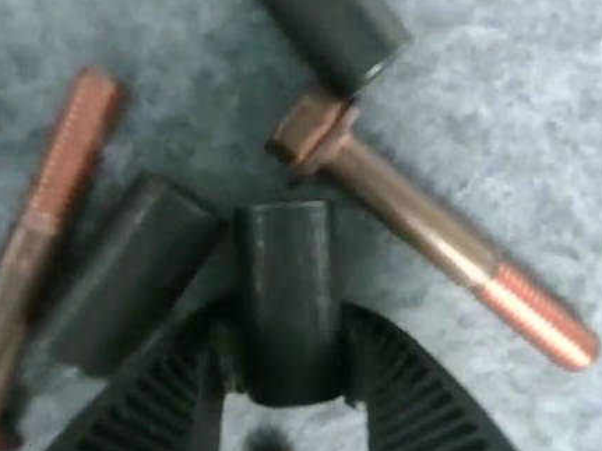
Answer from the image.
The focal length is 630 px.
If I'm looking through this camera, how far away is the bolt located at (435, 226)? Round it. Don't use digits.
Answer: Twelve centimetres
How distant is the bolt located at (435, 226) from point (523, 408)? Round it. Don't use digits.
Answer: Five centimetres
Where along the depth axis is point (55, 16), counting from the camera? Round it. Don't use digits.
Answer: Twelve centimetres
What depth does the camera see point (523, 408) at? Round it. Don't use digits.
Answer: Fourteen centimetres
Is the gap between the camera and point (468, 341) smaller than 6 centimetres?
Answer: No
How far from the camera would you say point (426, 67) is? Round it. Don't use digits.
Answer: Thirteen centimetres
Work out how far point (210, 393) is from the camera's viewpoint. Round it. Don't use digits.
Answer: Ten centimetres
